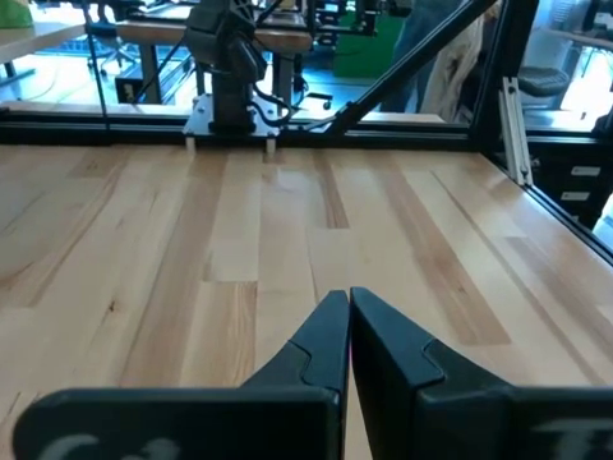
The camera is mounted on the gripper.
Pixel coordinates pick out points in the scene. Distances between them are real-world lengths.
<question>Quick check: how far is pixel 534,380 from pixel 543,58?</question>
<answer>~3.905 metres</answer>
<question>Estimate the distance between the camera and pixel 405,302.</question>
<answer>~0.313 metres</answer>
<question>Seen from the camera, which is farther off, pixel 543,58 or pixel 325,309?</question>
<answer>pixel 543,58</answer>
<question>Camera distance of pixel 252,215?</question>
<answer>~0.411 metres</answer>
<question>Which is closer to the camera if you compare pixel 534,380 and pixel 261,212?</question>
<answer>pixel 534,380</answer>
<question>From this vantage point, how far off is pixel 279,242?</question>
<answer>~0.373 metres</answer>
